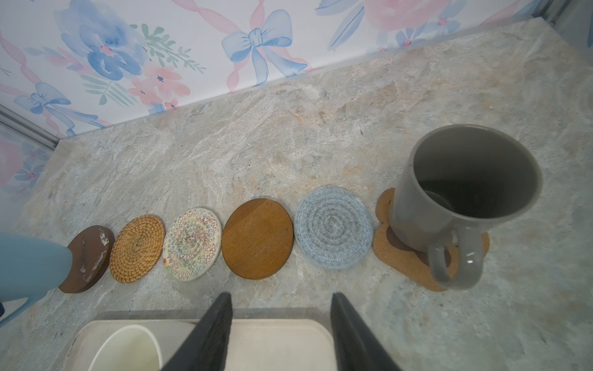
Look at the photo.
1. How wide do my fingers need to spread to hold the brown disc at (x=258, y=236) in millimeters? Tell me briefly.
Maybe 107 mm.
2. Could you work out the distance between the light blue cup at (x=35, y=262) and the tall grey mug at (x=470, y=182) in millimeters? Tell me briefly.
Roughly 523 mm in a straight line.
